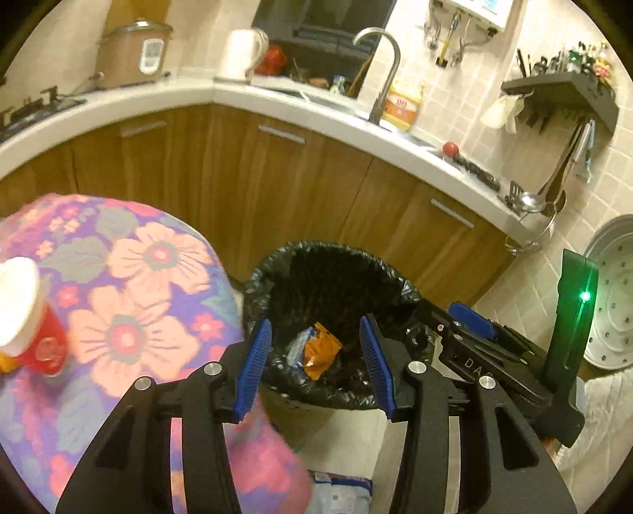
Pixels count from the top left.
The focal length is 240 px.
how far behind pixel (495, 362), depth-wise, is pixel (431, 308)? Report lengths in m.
0.075
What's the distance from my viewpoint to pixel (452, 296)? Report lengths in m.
0.694
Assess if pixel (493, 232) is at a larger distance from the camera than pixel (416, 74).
no
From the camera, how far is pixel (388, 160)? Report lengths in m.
0.525
